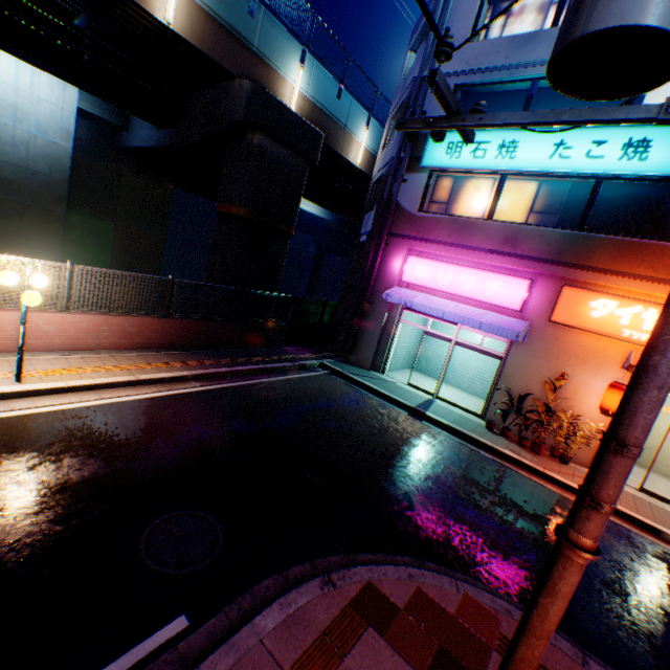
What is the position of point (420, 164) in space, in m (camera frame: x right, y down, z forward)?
(3.32, -6.62, 13.03)

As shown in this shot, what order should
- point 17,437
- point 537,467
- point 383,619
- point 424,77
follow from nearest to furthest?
point 383,619, point 17,437, point 537,467, point 424,77

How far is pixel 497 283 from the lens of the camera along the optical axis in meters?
11.5

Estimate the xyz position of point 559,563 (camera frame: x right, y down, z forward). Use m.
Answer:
(1.61, 1.64, 2.41)

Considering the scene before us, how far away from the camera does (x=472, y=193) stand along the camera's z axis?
12.6 meters

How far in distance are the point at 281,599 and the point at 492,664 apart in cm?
250

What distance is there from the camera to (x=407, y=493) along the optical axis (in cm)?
691

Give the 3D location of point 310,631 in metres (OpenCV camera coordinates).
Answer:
(-0.27, 3.21, 3.62)

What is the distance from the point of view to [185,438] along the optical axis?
22.1ft

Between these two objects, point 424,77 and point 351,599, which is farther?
point 424,77

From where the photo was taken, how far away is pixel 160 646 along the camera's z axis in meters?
3.33

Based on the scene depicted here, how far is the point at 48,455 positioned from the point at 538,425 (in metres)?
12.6

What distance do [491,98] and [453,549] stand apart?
1437cm

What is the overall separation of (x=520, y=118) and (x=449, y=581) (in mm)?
5619

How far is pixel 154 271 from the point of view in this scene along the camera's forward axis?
73.7 ft

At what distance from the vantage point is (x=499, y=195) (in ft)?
39.4

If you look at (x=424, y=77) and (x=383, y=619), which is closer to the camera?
(x=383, y=619)

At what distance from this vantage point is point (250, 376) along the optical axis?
10828 millimetres

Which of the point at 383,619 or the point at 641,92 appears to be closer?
the point at 641,92

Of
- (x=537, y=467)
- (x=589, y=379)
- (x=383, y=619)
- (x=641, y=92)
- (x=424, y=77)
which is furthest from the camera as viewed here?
(x=424, y=77)

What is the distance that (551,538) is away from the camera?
22.0ft

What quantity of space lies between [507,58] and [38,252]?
21260mm

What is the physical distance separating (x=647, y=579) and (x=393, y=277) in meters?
10.8
